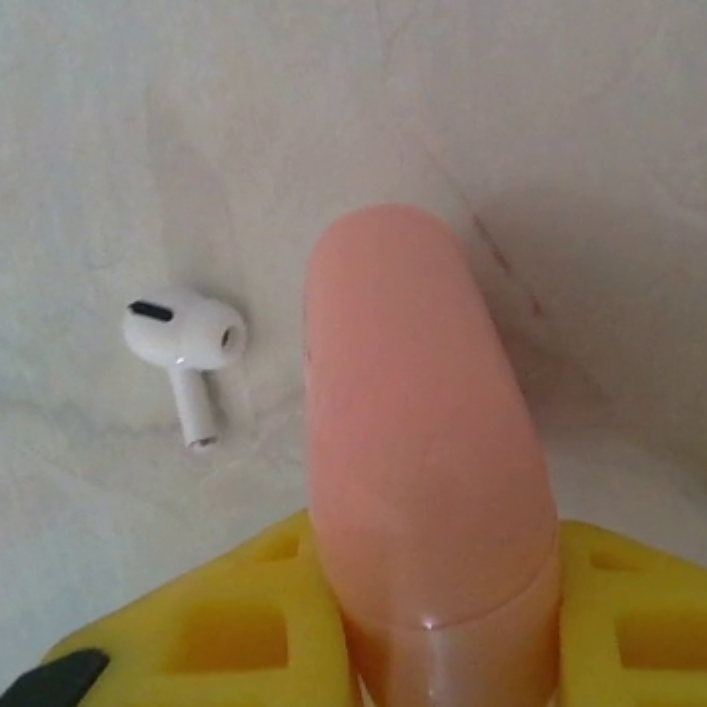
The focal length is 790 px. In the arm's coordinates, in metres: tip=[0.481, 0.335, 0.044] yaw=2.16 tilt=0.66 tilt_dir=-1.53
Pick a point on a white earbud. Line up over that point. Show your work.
White earbud: pixel (180, 330)
Where the gripper would land: (558, 485)
Gap right in the image ≈ -0.071 m
Gap up in the image ≈ 0.018 m
Image right, in the arm's axes = (cos(yaw), sin(yaw)) = (cos(2.16), sin(2.16)) = (-0.556, 0.831)
Image up, in the arm's axes = (-sin(yaw), cos(yaw)) = (-0.831, -0.556)
Move = gap right × image right + gap up × image up = -0.071 × (-0.556, 0.831) + 0.018 × (-0.831, -0.556) = (0.025, -0.069) m
Target = tip + move = (0.481, 0.335) + (0.025, -0.069) = (0.506, 0.266) m
Length of the move = √(0.025² + (-0.069)²) = 0.073 m
Lined up already (within 0.02 m)? 0.073 ≥ 0.02, so no
